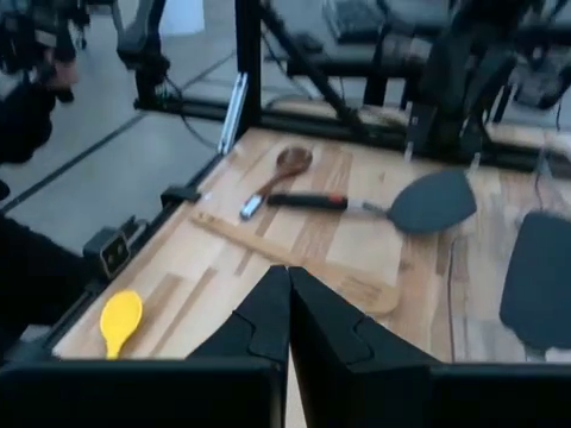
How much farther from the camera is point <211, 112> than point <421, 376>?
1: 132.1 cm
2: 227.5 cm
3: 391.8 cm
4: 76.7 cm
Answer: 4
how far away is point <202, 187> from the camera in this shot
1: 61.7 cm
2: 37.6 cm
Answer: 1
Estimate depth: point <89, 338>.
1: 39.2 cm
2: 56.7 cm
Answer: 1
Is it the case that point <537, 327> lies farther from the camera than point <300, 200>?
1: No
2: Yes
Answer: 1
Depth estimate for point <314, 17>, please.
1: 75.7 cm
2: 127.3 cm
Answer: 2
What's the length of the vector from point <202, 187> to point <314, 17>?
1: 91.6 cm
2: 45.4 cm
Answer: 1
